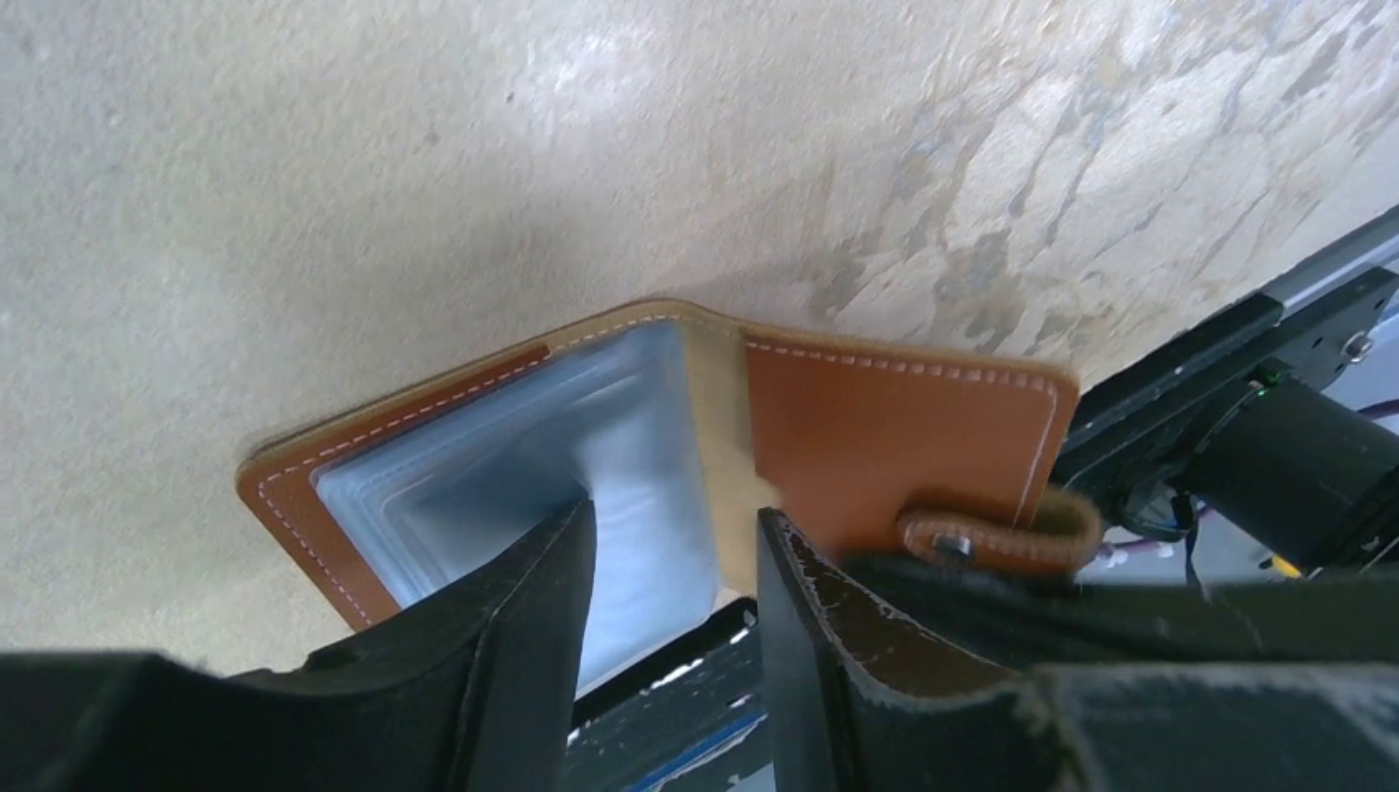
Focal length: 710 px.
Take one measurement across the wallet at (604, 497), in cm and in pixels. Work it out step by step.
Physical span ≈ 14.6 cm
Opposite edges: (305, 570), (1076, 384)
Apparent span = √((1076 - 305)² + (570 - 384)²) = 793 px
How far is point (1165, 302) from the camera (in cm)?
24.9
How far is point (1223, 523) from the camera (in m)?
0.339
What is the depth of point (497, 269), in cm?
12.2
